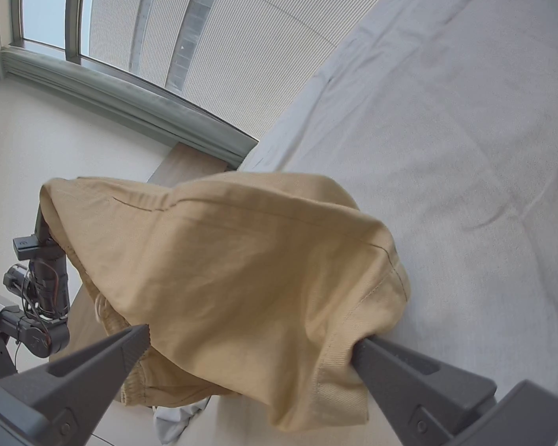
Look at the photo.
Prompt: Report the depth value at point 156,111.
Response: about 103.3 cm

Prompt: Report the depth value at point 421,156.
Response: about 18.9 cm

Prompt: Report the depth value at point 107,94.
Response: about 90.7 cm

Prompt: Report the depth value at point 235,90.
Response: about 110.9 cm

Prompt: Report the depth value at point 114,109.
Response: about 101.1 cm

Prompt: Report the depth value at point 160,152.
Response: about 124.0 cm

